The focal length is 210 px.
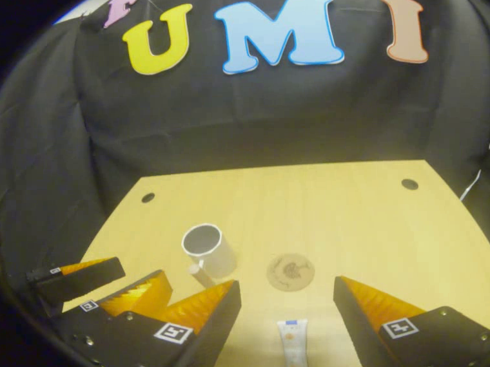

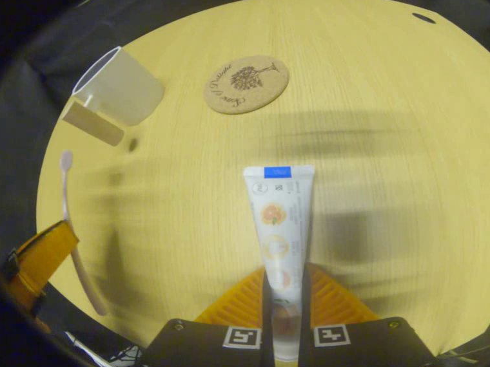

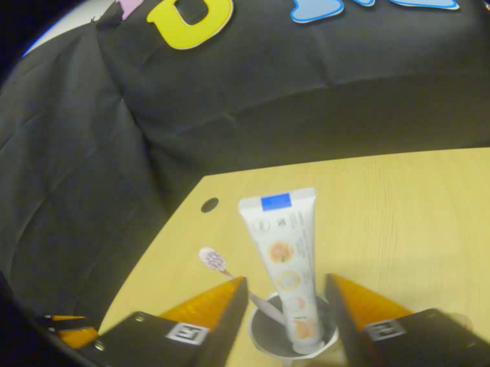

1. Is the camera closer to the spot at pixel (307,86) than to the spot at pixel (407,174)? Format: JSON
{"answer": false}
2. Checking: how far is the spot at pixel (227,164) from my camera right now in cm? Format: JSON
{"answer_cm": 69}
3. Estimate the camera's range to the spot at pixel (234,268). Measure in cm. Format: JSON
{"answer_cm": 33}
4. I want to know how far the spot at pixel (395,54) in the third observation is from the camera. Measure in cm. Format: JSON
{"answer_cm": 24}
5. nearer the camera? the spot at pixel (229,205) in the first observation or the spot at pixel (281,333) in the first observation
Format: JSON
{"answer": "spot at pixel (281,333) in the first observation"}
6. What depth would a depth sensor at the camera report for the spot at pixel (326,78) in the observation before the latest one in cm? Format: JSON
{"answer_cm": 17}
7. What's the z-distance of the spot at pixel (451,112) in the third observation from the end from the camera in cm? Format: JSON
{"answer_cm": 38}
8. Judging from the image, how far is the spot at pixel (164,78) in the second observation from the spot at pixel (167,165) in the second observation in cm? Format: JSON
{"answer_cm": 17}
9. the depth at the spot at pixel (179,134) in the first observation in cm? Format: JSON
{"answer_cm": 75}
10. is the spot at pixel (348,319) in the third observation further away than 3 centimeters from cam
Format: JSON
{"answer": true}
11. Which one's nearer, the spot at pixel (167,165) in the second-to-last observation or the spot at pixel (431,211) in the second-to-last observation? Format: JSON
{"answer": "spot at pixel (431,211) in the second-to-last observation"}
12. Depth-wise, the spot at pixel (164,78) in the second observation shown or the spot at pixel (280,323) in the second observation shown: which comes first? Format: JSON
{"answer": "spot at pixel (280,323) in the second observation shown"}
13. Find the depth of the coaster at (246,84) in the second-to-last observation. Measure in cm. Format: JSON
{"answer_cm": 19}
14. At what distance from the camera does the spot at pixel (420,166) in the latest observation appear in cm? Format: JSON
{"answer_cm": 30}
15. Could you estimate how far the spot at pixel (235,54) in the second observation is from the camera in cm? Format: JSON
{"answer_cm": 22}
